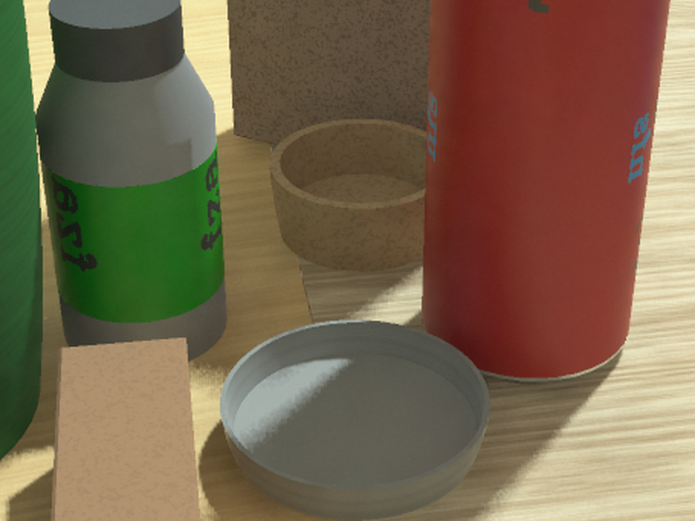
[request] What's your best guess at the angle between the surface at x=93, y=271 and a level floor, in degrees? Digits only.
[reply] 90
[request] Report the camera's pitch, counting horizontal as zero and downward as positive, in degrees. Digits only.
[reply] 33
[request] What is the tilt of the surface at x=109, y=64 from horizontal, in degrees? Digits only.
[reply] 90
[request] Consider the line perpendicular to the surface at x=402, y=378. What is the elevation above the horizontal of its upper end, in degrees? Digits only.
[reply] 90
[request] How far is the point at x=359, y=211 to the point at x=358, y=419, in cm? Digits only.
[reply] 6.7
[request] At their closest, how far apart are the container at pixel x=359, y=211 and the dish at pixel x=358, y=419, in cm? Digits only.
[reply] 3.7
